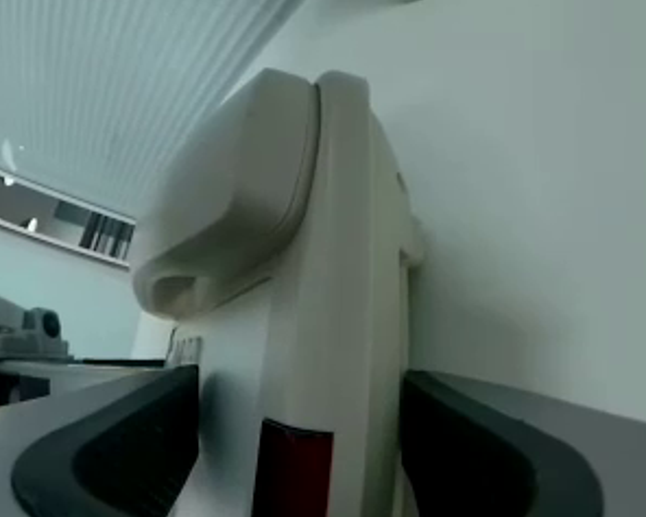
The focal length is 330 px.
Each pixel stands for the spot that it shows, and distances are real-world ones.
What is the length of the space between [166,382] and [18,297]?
189.8 centimetres

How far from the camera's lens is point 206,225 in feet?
0.224

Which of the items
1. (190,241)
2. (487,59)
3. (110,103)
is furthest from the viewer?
(110,103)

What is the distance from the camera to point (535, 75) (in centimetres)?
9.2

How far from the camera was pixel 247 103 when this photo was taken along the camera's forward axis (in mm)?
70

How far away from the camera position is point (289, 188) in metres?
0.067

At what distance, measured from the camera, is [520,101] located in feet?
0.315

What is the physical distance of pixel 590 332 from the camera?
0.230 feet

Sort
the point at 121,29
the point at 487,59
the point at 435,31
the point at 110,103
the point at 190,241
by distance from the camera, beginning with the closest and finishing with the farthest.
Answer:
the point at 190,241 → the point at 487,59 → the point at 435,31 → the point at 121,29 → the point at 110,103

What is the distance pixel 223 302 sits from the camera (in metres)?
0.100

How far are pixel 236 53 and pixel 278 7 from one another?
0.339 feet

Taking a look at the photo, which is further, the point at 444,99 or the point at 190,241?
the point at 444,99

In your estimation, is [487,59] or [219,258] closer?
[219,258]

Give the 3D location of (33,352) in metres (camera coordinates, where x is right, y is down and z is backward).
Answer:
(-0.171, 0.063, -0.157)

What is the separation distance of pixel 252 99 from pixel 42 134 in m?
0.868

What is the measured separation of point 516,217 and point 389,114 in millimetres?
90

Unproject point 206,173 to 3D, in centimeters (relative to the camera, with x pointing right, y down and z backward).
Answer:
(-2.7, -1.9, -7.1)

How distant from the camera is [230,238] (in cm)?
7.1

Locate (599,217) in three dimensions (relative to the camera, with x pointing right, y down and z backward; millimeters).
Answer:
(72, -8, -73)

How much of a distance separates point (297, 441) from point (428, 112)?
0.132 m

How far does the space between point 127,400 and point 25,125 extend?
88.3 cm

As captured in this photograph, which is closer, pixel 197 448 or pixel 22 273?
pixel 197 448

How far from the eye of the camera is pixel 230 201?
0.211 feet
